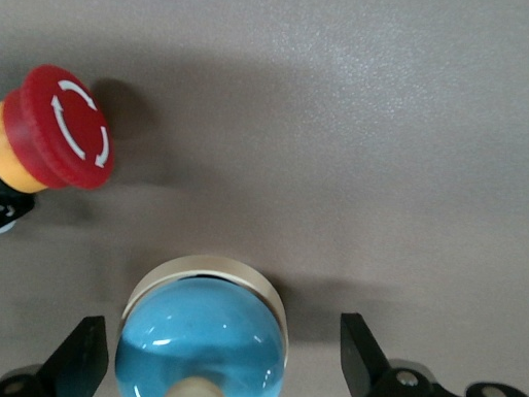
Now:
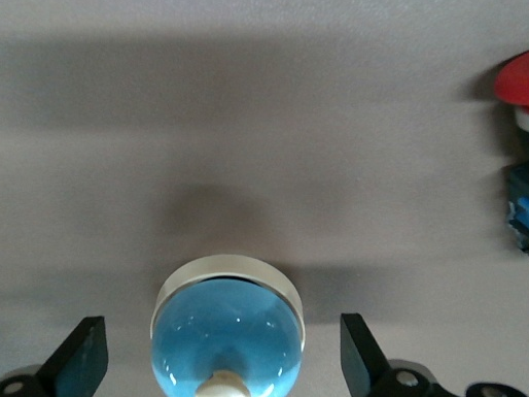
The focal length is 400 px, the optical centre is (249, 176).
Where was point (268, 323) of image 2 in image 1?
moved
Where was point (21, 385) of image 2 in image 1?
on the gripper
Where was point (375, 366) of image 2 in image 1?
on the gripper
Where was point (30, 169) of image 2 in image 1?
out of view
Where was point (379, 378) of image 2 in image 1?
on the gripper
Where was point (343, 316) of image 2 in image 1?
on the gripper
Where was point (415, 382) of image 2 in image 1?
on the gripper
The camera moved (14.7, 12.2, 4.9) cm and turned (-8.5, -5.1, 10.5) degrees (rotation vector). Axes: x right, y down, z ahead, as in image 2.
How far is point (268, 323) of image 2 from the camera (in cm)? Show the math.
Match in image 1: it moved, so can't triangulate
Depth ≈ 14.0 cm
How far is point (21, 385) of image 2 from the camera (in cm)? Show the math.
Match in image 1: it moves with the camera, so can't triangulate
Depth ≈ 10.4 cm
